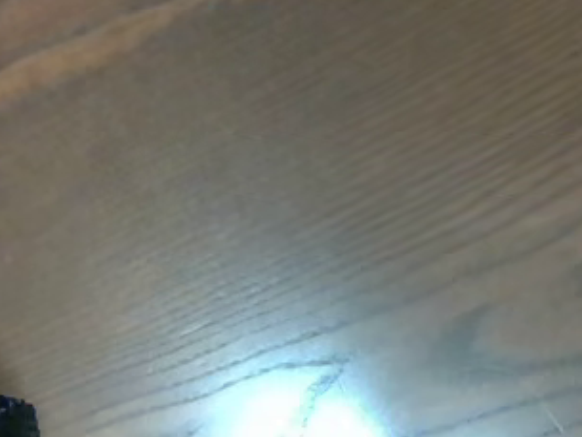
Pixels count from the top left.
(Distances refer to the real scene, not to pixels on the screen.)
How distant is pixel x=474, y=50 from pixel x=462, y=399?
~17.1 cm
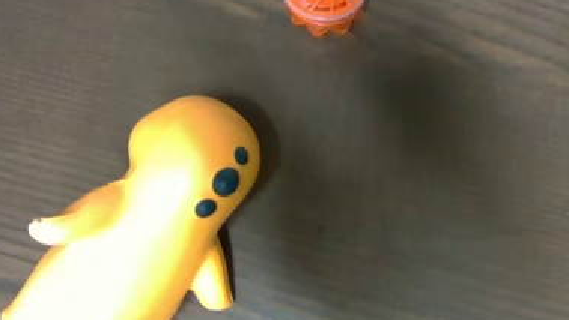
How distant is pixel x=66, y=173 from pixel x=474, y=203?
~23.6 cm
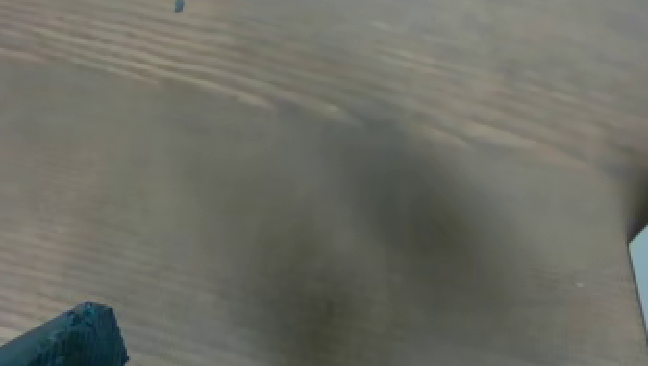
How distant is pixel x=633, y=114 from pixel x=150, y=12?
~35.8 cm
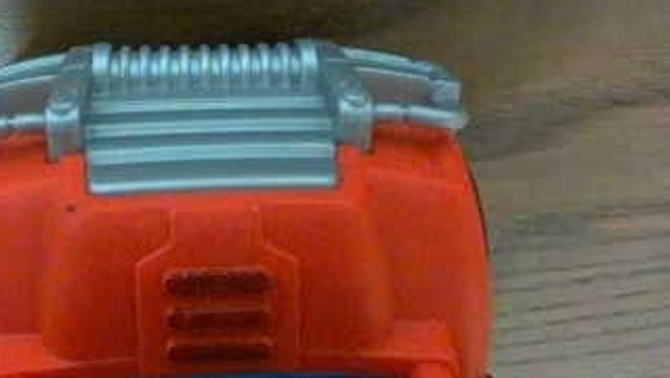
How distant is pixel x=343, y=362 from pixel x=85, y=106?
~3.7 cm
